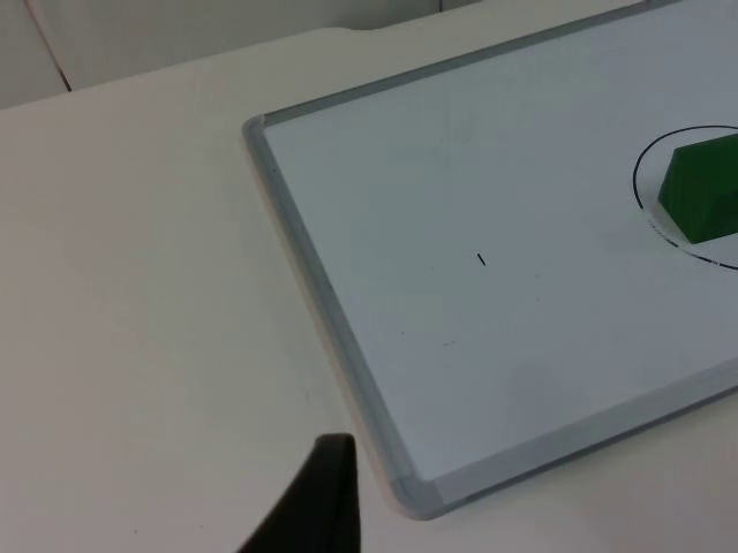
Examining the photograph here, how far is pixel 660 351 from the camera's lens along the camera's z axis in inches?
17.35

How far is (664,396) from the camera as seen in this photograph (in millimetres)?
422

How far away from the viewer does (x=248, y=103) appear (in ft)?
2.140

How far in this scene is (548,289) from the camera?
0.479 meters

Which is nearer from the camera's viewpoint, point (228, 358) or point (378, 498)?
point (378, 498)

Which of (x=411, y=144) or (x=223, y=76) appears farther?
(x=223, y=76)

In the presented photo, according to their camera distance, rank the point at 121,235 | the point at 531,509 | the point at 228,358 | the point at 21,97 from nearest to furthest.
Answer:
the point at 531,509
the point at 228,358
the point at 121,235
the point at 21,97

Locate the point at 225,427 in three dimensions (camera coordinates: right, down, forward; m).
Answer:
(-0.090, 0.085, 0.433)

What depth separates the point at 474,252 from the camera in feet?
1.658

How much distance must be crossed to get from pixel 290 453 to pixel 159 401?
94 millimetres

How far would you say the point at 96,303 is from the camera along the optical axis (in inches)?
19.92

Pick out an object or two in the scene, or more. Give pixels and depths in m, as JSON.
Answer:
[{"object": "green cube", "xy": [705, 190], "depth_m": 0.467}]

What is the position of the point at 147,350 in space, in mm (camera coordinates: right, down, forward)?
(-152, 42, 476)

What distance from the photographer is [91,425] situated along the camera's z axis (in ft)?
1.448

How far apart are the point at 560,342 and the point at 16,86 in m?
0.544

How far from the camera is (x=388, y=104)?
62.7cm

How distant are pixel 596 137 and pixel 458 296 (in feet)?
0.659

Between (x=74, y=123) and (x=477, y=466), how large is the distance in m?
0.485
